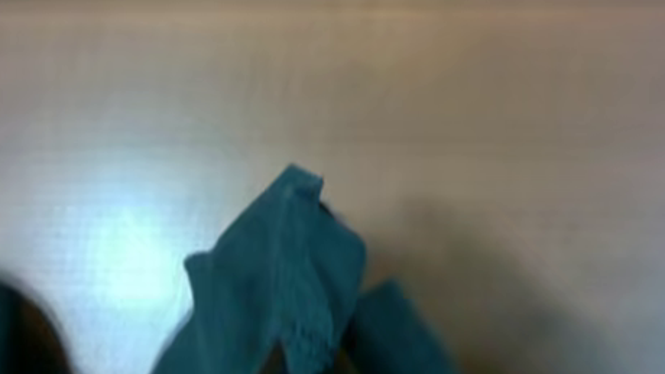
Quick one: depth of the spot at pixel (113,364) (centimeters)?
About 25.0 cm
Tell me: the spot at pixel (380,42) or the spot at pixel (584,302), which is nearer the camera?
The spot at pixel (584,302)
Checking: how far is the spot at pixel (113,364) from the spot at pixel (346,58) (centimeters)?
About 21.8 cm
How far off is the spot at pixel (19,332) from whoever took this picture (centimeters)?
About 23.9 cm
